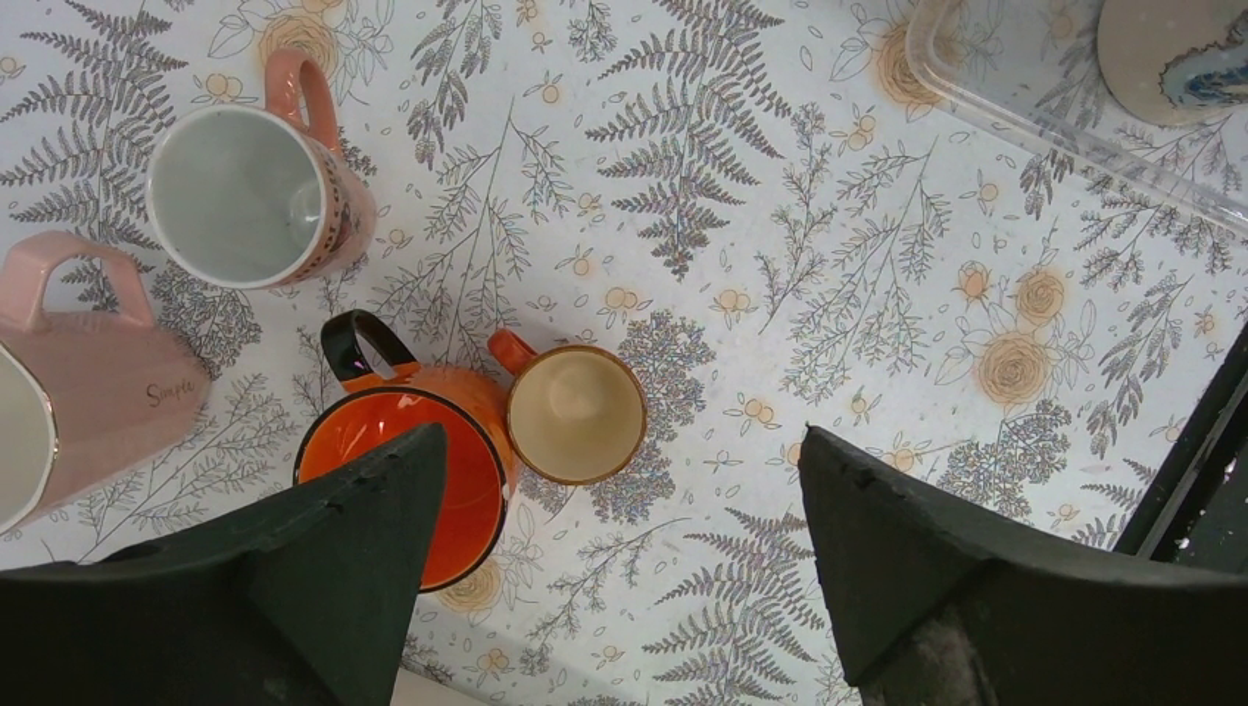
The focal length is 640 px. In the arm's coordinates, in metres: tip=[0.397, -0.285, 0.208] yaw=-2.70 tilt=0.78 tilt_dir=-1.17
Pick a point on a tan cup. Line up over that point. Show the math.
Tan cup: at (579, 396)
Spot straight below the gripper: (612, 373)
Offset right in the picture ≈ -0.015 m
Offset up in the picture ≈ -0.011 m
Picture right, in the arm's axes = (cos(yaw), sin(yaw)) = (cos(-2.70), sin(-2.70)) = (-0.904, -0.427)
Picture up, in the arm's axes = (-sin(yaw), cos(yaw)) = (0.427, -0.904)
Move = offset right × picture right + offset up × picture up = -0.015 × (-0.904, -0.427) + (-0.011) × (0.427, -0.904) = (0.009, 0.016) m
New position = tip + move = (0.397, -0.285) + (0.009, 0.016) = (0.406, -0.269) m
Distance to move = √(0.009² + 0.016²) = 0.018 m
Lined up already (within 0.02 m)? 0.018 < 0.02, so yes
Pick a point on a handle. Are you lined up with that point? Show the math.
Handle: at (37, 256)
Spot straight below the gripper: (612, 373)
Offset right in the picture ≈ -0.209 m
Offset up in the picture ≈ 0.049 m
Picture right, in the arm's axes = (cos(yaw), sin(yaw)) = (cos(-2.70), sin(-2.70)) = (-0.904, -0.427)
Picture up, in the arm's axes = (-sin(yaw), cos(yaw)) = (0.427, -0.904)
Move = offset right × picture right + offset up × picture up = -0.209 × (-0.904, -0.427) + 0.049 × (0.427, -0.904) = (0.210, 0.045) m
New position = tip + move = (0.397, -0.285) + (0.210, 0.045) = (0.607, -0.240) m
Distance to move = √(0.210² + 0.045²) = 0.215 m
Lined up (within 0.02 m)? 0.215 ≥ 0.02, so no
